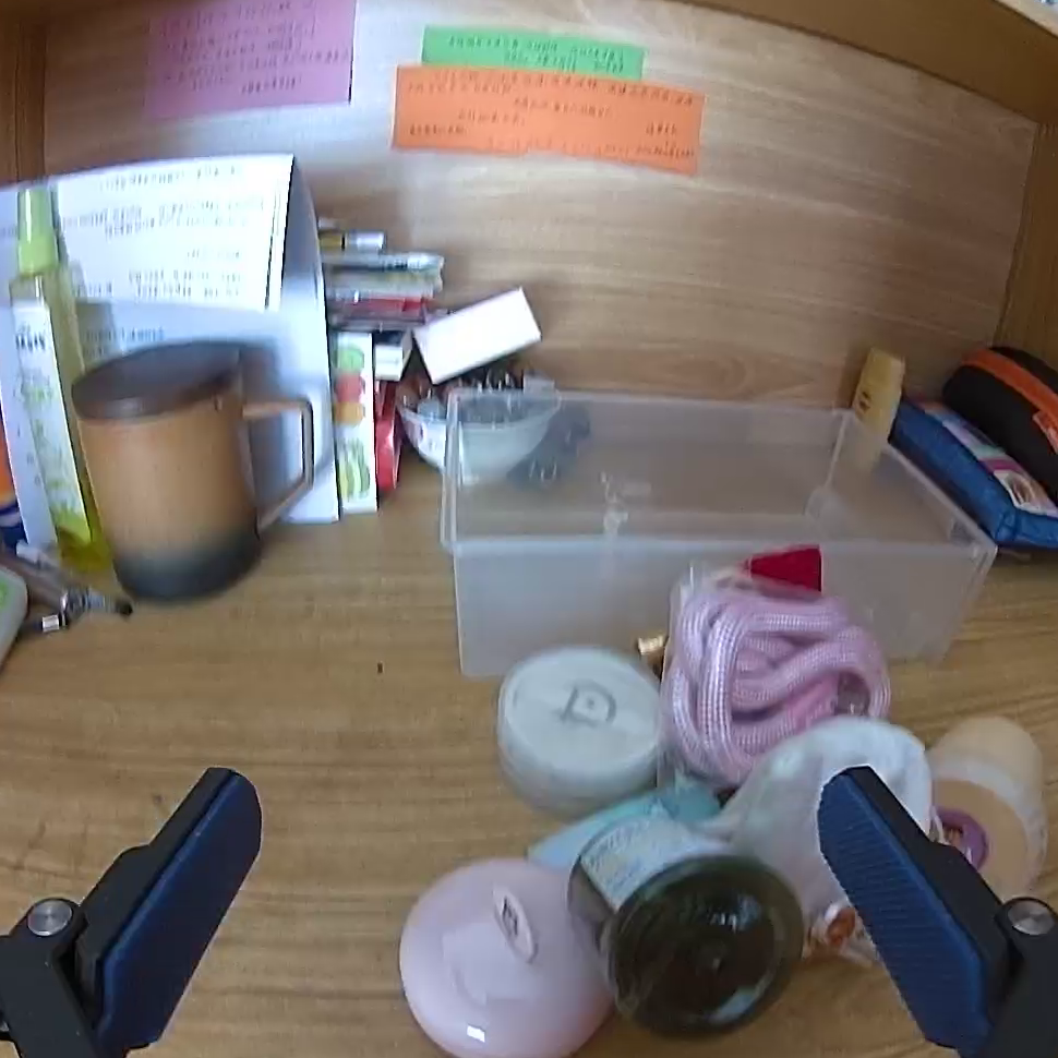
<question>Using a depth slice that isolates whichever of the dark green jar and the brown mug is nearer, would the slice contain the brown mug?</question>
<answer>no</answer>
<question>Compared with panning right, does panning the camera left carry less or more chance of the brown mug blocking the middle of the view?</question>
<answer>more</answer>
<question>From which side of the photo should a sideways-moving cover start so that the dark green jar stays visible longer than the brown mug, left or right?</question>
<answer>left</answer>
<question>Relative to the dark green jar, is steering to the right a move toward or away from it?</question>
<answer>toward</answer>
